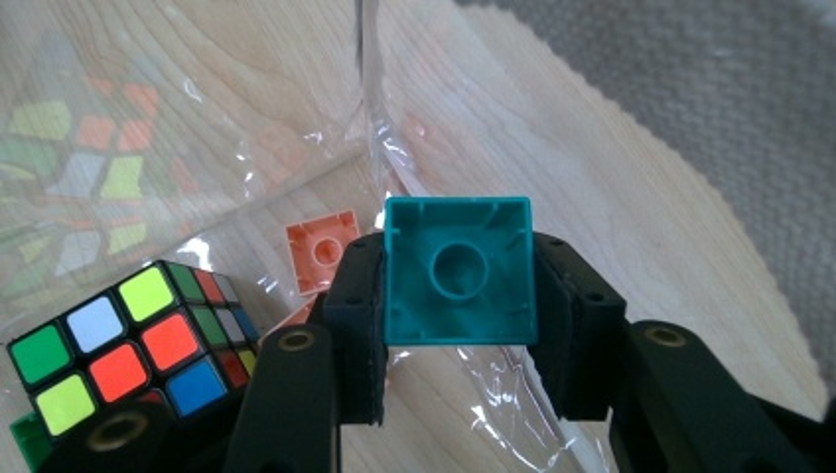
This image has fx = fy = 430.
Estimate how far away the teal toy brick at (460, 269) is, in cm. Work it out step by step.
Actual span ≈ 3.2 cm
Edge pixels: (460, 198), (460, 343)
Apparent span = 343 - 198 = 145 px
Depth = focal length * actual span / apparent span = 430 * 3.2 / 145 = 9.5 cm
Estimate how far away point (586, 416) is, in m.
0.08
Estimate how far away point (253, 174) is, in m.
0.21
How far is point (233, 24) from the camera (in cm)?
22.5
